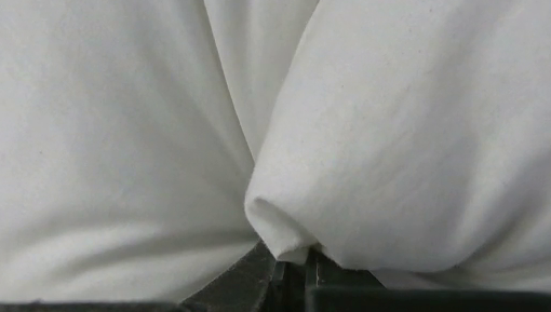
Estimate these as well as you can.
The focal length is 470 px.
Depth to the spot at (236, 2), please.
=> It's 4.8 in away.
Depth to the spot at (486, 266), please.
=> It's 3.9 in away.
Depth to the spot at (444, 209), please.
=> It's 3.8 in away.
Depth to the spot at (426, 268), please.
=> It's 4.0 in away.
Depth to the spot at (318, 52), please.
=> It's 4.1 in away.
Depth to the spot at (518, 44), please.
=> It's 3.5 in away.
